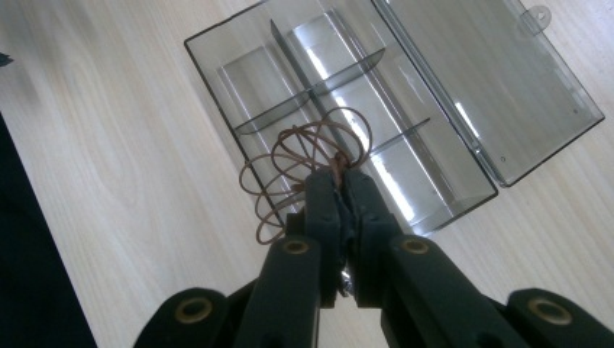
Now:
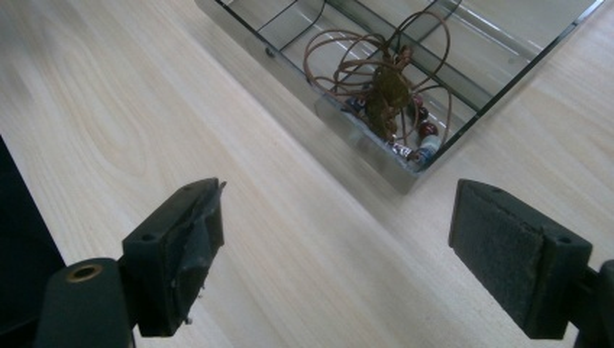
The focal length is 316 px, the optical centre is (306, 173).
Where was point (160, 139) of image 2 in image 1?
[150, 179]
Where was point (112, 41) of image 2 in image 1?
[118, 65]
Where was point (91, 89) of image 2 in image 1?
[95, 111]
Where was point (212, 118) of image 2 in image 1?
[196, 172]
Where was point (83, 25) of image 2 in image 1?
[92, 38]
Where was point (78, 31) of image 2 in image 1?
[88, 43]
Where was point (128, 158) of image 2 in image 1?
[122, 188]
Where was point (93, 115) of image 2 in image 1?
[95, 138]
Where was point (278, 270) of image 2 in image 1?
hidden
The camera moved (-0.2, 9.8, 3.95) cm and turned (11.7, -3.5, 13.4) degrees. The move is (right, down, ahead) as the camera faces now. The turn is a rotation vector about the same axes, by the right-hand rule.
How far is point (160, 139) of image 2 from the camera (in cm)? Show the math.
In image 1: (150, 179)
Lens distortion: small
With the camera's turn undone = (150, 179) rotated by (-11.7, 3.5, -13.4) degrees = (181, 278)
Disparity in y = 278 - 139 = 139 px
Pixels from centre = 278 - 173 = 105 px
Depth = (focal length * move down - pixels from centre * move ahead) / disparity = (316 * 9.8 - 105 * 3.95) / 139 = (3096.8 - 414.75) / 139 = 2682.05 / 139 = 19.3 cm
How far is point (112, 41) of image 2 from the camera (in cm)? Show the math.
In image 1: (118, 65)
Lens distortion: small
With the camera's turn undone = (118, 65) rotated by (-11.7, 3.5, -13.4) degrees = (138, 176)
Disparity in y = 176 - 41 = 135 px
Pixels from centre = 176 - 173 = 3 px
Depth = (focal length * move down - pixels from centre * move ahead) / disparity = (316 * 9.8 - 3 * 3.95) / 135 = (3096.8 - 11.85) / 135 = 3084.95 / 135 = 22.9 cm
